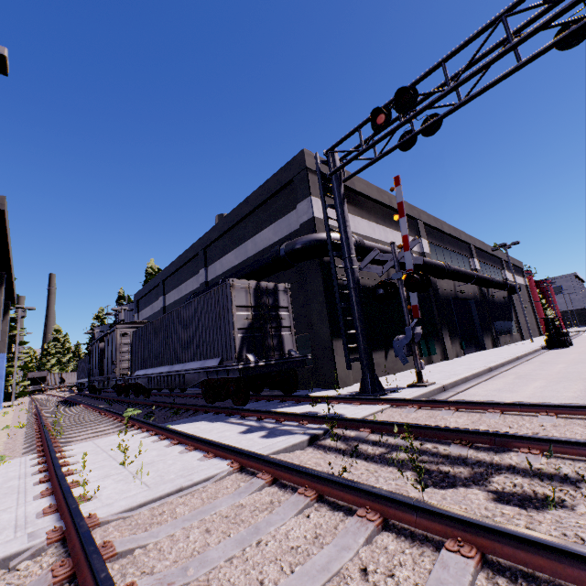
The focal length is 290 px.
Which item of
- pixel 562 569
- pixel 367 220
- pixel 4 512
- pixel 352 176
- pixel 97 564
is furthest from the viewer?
pixel 367 220

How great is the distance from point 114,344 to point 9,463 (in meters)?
14.8

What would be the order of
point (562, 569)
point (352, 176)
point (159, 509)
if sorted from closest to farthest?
point (562, 569) < point (159, 509) < point (352, 176)

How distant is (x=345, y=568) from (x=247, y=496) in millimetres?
1644

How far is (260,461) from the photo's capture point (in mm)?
4152

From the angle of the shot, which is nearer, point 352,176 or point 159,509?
point 159,509

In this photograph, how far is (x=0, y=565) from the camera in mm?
2729

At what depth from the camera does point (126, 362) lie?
63.8 ft

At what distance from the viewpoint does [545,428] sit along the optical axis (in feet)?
15.5

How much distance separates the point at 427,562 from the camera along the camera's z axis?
2.14 meters

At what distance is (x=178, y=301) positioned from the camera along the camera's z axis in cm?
2538

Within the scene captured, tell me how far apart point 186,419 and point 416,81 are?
39.3 feet

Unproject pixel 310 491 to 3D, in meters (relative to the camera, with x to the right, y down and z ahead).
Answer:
(0.20, 2.19, 3.24)

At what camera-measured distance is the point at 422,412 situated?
6512 millimetres

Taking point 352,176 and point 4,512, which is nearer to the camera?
point 4,512

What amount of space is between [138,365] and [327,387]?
11.1 meters

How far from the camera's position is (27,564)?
2715mm

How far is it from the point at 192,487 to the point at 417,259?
30.8ft

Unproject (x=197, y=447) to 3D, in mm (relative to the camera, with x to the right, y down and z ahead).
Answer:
(-1811, 2921, 5547)

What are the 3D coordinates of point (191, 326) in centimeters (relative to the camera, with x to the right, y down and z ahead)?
(-394, 130, 1141)

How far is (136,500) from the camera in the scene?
3568 millimetres

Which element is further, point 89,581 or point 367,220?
point 367,220

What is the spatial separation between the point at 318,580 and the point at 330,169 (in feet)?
35.5
